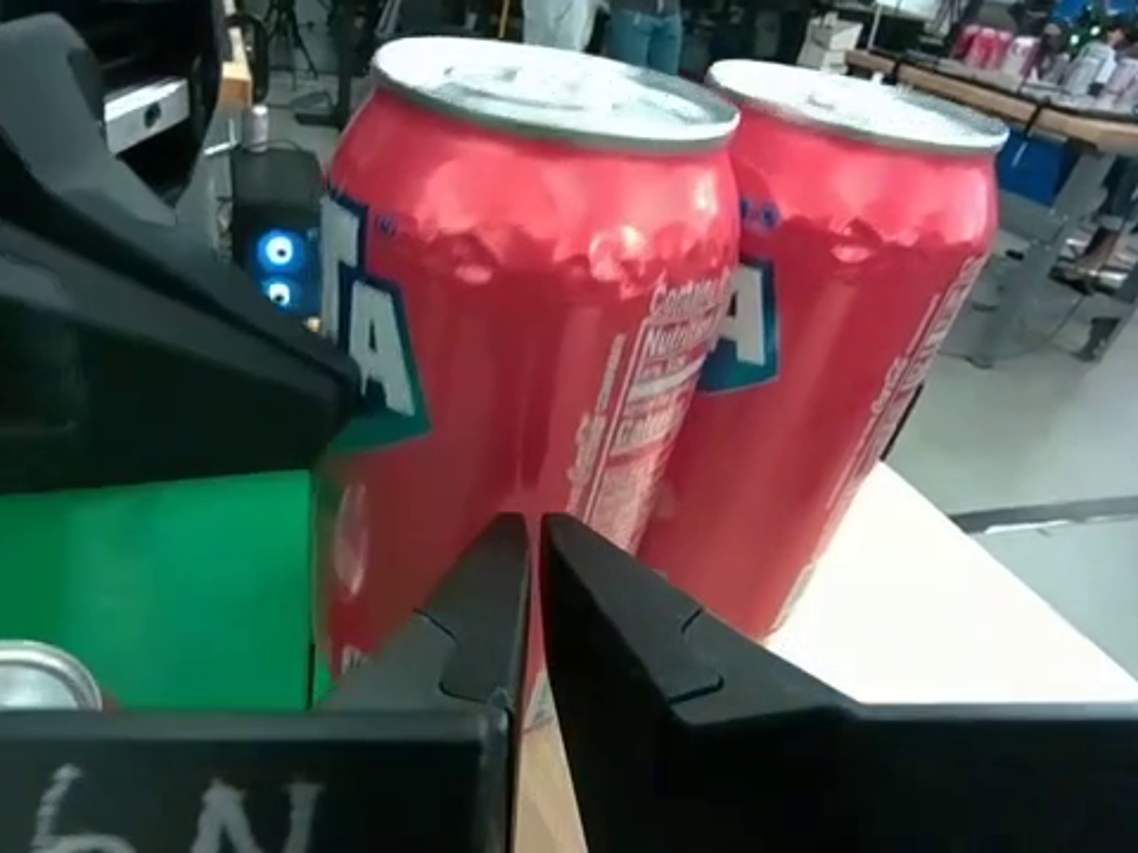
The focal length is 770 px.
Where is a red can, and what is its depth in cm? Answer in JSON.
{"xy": [529, 212], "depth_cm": 9.4}
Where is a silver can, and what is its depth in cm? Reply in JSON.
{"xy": [13, 674], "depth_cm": 18.2}
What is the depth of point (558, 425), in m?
0.107
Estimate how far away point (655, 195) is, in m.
0.097
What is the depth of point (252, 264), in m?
1.849
